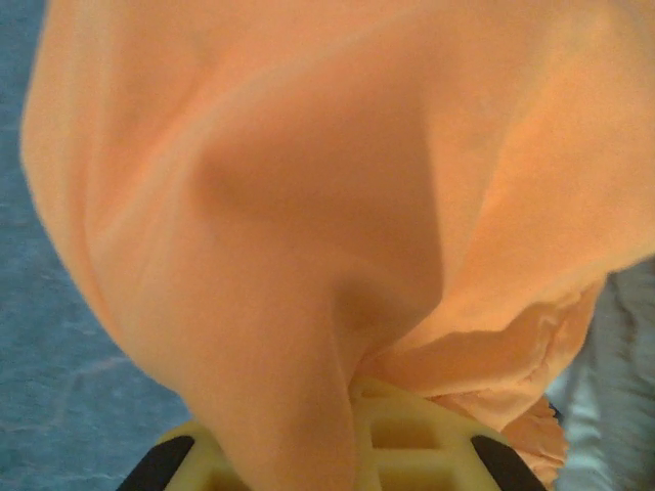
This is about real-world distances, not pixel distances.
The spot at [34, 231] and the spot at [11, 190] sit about 57 millimetres from each other.
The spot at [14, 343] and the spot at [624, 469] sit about 454 millimetres from each other.
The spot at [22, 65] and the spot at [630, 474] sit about 586 millimetres from each other.
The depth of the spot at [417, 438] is 71 millimetres.
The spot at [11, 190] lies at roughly 386 millimetres from the camera.
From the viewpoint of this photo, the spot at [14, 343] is 355 millimetres away.
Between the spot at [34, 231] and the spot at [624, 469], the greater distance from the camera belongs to the spot at [34, 231].
